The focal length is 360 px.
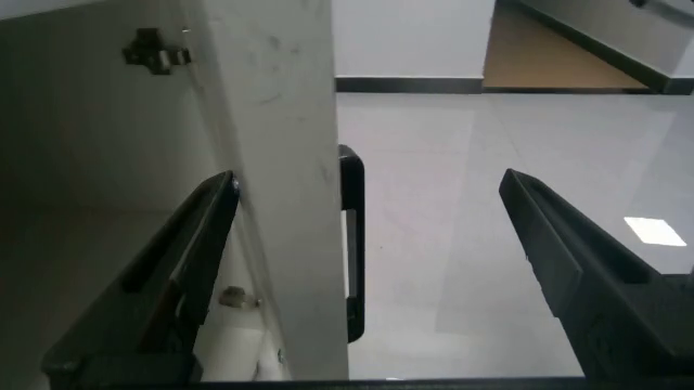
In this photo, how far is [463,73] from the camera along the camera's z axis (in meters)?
1.708

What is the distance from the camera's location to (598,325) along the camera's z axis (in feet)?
0.246

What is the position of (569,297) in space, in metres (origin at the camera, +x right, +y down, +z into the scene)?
(0.055, 0.024, 0.085)

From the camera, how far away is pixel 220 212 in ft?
0.345

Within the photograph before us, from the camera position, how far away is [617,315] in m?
0.071

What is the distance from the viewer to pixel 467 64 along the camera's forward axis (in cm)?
172.7

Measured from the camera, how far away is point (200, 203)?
10.4 centimetres

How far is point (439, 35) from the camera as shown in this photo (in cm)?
171.7

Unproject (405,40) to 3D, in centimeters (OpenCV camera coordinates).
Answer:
(28.6, -73.8, 164.8)

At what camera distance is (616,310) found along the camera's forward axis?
7.1 cm

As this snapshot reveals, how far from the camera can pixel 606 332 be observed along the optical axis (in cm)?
7.3
